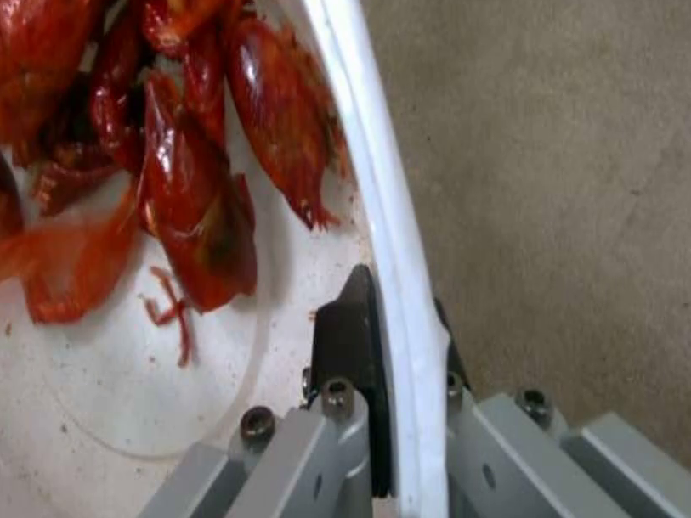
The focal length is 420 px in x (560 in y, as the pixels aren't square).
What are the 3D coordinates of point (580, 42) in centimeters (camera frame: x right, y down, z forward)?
(34.9, -24.3, 62.1)

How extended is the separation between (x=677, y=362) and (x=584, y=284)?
0.165 m

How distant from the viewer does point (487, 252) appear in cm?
70.9

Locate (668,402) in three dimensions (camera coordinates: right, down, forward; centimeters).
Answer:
(51.7, 17.2, 67.3)

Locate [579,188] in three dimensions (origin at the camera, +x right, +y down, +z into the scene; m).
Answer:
(0.366, -0.082, 0.655)

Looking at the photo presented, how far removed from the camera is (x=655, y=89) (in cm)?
60.8

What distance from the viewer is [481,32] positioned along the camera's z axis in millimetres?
653

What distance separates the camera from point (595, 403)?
2.310ft

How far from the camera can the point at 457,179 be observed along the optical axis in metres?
0.702

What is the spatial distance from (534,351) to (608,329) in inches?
4.50

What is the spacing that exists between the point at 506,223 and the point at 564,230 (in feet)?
0.291

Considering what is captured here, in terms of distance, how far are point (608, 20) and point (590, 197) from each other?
0.636 ft

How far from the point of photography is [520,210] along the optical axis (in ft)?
2.239

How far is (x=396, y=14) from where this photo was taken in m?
0.679

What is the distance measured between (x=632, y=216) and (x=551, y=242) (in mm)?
117

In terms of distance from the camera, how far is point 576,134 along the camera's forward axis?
0.643 m

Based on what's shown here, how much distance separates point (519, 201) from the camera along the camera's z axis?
681 millimetres

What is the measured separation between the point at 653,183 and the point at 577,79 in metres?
0.163
